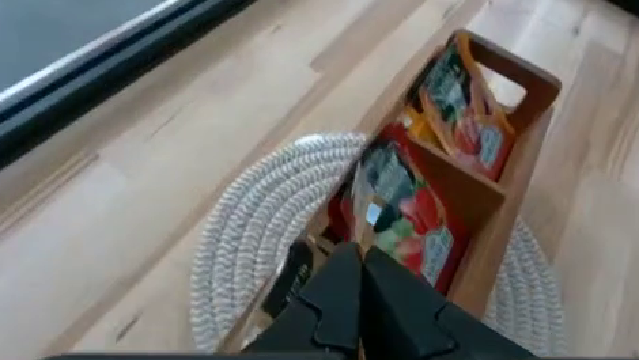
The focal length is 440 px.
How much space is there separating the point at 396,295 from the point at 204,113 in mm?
222

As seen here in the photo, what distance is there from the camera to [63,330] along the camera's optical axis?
189 mm

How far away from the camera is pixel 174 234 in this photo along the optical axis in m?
0.225

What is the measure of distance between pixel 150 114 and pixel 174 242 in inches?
3.41

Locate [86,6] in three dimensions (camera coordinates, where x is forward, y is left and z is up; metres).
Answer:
(1.523, 0.799, 0.596)

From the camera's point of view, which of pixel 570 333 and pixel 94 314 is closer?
pixel 94 314

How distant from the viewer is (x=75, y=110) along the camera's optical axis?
9.86 inches

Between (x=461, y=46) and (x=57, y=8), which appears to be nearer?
(x=461, y=46)

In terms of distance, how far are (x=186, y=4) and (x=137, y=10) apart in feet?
4.757

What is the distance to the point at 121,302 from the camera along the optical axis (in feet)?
0.659

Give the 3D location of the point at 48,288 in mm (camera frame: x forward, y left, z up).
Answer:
(198, 122, -49)

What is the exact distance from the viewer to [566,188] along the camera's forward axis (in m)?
0.299

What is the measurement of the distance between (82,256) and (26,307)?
31mm

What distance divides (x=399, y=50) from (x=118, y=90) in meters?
0.205

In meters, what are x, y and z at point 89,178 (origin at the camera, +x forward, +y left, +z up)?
(0.232, 0.121, 0.001)

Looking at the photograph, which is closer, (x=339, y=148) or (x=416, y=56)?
(x=339, y=148)

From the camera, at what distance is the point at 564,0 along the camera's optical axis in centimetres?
45.1

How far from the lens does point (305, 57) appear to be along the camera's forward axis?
321 mm

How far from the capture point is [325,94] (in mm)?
304

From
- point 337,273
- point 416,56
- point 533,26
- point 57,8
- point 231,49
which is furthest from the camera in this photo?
point 57,8

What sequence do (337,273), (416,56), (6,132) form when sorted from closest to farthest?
(337,273)
(6,132)
(416,56)

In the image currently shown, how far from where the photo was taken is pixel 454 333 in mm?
63

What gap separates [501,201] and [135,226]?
0.182 m
